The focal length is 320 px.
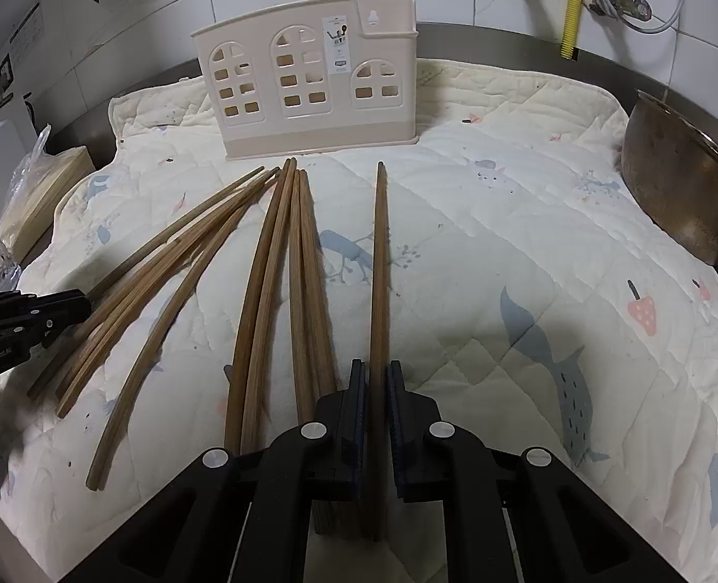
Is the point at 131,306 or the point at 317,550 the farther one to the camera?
the point at 131,306

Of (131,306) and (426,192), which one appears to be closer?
(131,306)

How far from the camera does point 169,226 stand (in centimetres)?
21.9

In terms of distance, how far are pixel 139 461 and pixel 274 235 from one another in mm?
147

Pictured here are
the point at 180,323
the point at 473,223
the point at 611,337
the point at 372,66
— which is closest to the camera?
the point at 611,337

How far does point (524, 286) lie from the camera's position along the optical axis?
5.87 inches

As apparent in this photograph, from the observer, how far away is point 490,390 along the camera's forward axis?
0.384 ft

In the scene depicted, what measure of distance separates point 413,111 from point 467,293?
0.619ft

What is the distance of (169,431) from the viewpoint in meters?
0.12

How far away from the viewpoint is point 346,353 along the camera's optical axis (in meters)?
0.14

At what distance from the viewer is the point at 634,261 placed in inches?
5.98

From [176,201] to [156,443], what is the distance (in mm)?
217

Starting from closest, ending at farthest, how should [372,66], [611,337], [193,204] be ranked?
[611,337] < [372,66] < [193,204]

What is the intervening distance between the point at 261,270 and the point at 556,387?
0.16 m

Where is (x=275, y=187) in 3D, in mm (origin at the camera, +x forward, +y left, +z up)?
(222, 62, 77)

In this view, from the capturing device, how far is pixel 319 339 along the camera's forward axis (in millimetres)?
137

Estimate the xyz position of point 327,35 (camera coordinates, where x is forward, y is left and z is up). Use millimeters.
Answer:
(186, 27, 199)

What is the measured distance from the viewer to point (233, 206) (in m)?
0.21

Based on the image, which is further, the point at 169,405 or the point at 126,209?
the point at 126,209

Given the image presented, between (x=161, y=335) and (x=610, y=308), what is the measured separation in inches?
9.69

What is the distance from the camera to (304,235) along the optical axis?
0.594 ft

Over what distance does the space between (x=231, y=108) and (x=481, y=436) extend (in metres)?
0.31

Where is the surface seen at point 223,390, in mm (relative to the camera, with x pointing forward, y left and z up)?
(128, 61, -44)
